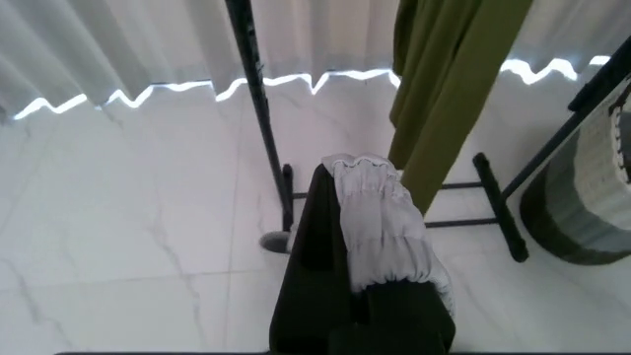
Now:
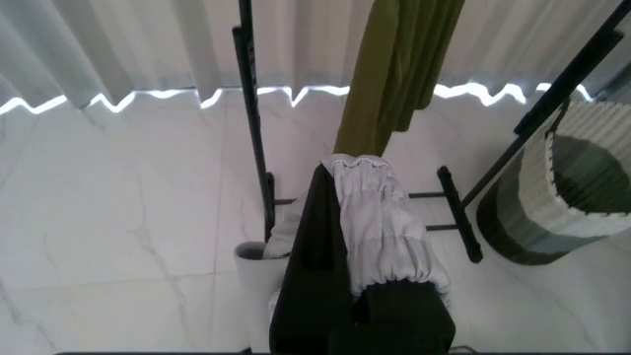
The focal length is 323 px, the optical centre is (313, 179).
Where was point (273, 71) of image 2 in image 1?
[290, 57]
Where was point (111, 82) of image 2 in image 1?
[128, 77]
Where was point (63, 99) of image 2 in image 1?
[83, 97]
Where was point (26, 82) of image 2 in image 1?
[45, 81]
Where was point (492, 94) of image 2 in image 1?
[535, 70]
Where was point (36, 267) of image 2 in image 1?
[56, 265]
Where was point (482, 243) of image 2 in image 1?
[527, 239]
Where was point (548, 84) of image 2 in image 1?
[606, 56]
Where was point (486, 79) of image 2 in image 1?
[528, 54]
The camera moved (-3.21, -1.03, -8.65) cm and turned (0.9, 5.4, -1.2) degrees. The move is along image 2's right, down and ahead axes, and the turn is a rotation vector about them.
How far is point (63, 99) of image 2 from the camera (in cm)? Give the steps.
In image 1: (83, 97)
Lens distortion: small
Corrected for the turn = (83, 97) rotated by (-0.9, -5.4, 1.2) degrees = (37, 91)
Shift in x = 37 − 63 = -26 px
Pixels from centre = 37 − 313 = -276 px
Depth = (focal length × move right − pixels from centre × move ahead) ÷ shift = (323 × (-3.21) − (-276) × (-8.65)) ÷ (-26) = (-1036.83 − 2387.4) ÷ (-26) = -3424.23 ÷ (-26) = 131.7 cm
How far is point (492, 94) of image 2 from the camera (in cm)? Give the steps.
In image 1: (535, 70)
Lens distortion: small
Corrected for the turn = (535, 70) rotated by (-0.9, -5.4, 1.2) degrees = (494, 86)
Shift in y = 86 − 94 = -8 px, too small to triangulate
Depth by eye ≈ 157.3 cm
